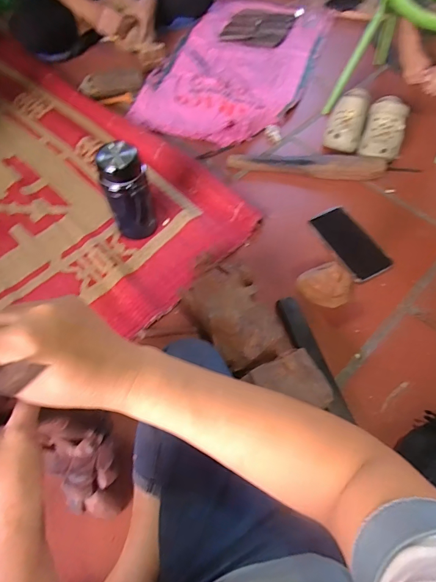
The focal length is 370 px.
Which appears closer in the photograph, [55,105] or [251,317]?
[251,317]

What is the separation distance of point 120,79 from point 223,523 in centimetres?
115.5

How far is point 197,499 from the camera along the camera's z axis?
1.512 ft

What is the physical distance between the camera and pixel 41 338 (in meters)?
0.232

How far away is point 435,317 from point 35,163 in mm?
1034

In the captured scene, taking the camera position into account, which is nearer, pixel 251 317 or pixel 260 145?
pixel 251 317

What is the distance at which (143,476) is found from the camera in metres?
0.539

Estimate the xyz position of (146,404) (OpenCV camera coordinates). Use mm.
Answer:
(-51, 81, 263)

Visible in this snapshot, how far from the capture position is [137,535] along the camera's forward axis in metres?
0.531

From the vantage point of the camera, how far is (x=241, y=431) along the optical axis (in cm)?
27.2

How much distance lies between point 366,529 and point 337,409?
41.5 centimetres

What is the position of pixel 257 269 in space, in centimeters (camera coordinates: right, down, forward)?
(8.9, -4.8, 82.4)

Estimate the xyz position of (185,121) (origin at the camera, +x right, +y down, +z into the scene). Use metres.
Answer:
(-0.091, -0.486, 1.049)

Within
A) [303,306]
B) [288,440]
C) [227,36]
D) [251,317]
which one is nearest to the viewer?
[288,440]

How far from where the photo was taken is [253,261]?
2.725 feet

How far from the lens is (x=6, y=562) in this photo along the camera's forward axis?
299 mm

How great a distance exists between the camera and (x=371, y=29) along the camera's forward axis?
950 millimetres

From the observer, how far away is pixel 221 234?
0.856m

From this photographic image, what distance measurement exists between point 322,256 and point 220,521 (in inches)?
22.18

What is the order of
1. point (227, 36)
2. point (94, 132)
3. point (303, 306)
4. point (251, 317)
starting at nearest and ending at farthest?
point (251, 317) < point (303, 306) < point (94, 132) < point (227, 36)

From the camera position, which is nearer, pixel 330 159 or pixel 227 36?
pixel 330 159

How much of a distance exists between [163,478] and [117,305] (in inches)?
14.86

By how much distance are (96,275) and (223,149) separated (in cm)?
49.6
